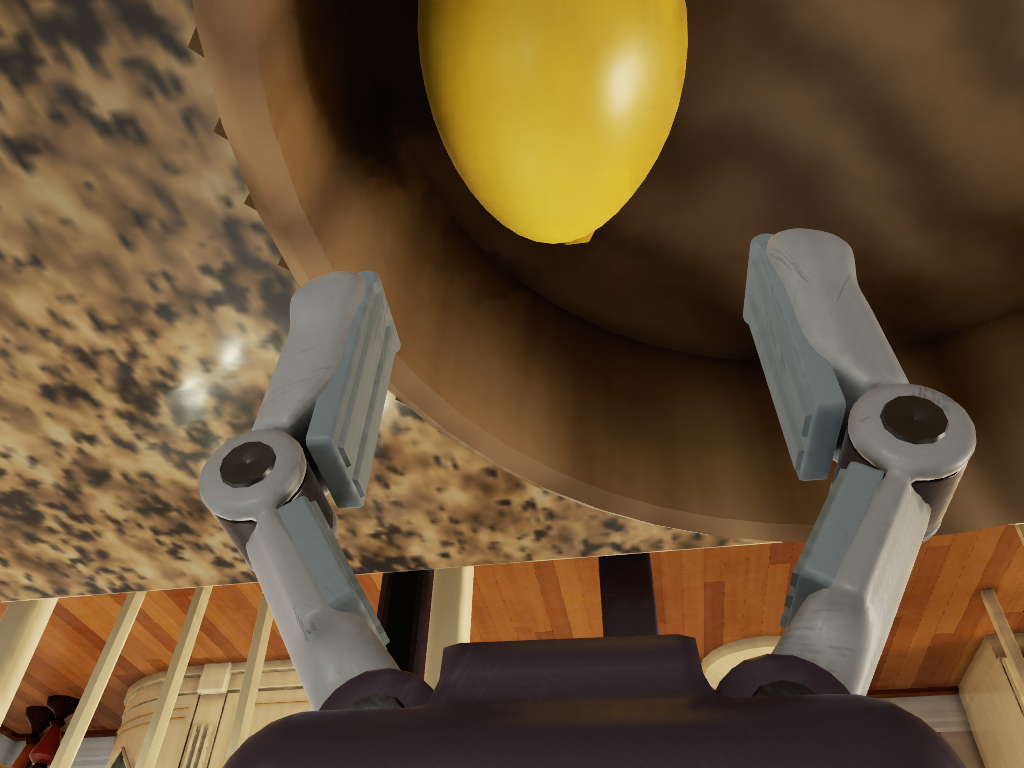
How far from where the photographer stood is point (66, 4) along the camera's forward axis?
0.205 m

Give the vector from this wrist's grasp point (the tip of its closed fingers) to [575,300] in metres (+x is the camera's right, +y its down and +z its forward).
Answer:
(0.012, -0.016, 0.136)

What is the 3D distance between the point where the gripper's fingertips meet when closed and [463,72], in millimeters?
61

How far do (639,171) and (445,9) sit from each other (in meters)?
0.052

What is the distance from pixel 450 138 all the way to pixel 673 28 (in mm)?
50

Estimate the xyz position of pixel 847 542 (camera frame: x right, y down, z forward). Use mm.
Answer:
(33, 16, 79)

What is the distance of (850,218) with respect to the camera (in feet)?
0.765

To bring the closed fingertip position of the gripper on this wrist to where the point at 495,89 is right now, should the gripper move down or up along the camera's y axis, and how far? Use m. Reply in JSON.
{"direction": "up", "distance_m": 0.045}

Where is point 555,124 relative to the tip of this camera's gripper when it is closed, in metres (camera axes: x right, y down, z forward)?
(0.000, -0.039, 0.031)

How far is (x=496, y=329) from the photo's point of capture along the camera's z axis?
22.7 cm

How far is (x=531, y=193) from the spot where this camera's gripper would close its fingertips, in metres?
0.053

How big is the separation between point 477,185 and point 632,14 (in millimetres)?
47

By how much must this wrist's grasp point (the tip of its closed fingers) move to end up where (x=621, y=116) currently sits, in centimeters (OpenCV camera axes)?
(1.3, -4.2, 3.5)

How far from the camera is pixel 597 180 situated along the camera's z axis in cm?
16.3

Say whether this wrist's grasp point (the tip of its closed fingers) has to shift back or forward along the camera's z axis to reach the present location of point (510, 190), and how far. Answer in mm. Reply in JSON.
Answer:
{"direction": "forward", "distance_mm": 45}

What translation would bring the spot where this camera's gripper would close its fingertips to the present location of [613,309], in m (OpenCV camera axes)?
(0.025, -0.014, 0.139)

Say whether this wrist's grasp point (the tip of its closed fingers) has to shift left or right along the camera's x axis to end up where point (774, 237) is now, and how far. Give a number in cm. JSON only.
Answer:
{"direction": "right", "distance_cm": 2.9}

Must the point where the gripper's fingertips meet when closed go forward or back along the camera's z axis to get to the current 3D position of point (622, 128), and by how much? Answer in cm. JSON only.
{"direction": "forward", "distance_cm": 3.7}

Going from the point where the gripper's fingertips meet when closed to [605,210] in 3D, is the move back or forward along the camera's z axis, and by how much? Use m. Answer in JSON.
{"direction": "forward", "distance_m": 0.055}

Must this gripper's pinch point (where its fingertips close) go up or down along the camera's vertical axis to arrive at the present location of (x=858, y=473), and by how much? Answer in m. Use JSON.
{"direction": "down", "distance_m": 0.020}
